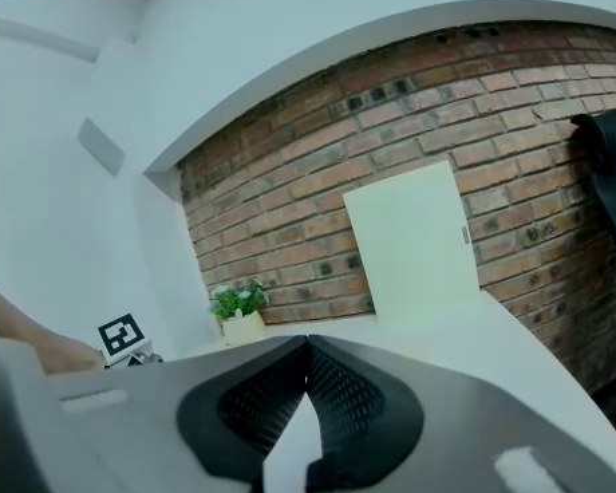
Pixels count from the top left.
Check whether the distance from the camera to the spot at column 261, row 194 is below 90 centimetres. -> Yep
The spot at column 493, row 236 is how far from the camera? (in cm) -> 39.0
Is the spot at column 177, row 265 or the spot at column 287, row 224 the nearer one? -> spot at column 287, row 224
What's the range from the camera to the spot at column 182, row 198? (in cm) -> 74.0
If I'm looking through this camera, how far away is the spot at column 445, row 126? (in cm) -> 39.5
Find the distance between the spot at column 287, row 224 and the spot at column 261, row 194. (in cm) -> 12.6
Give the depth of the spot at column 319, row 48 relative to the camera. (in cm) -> 35.3
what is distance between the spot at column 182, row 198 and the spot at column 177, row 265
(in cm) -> 27.6
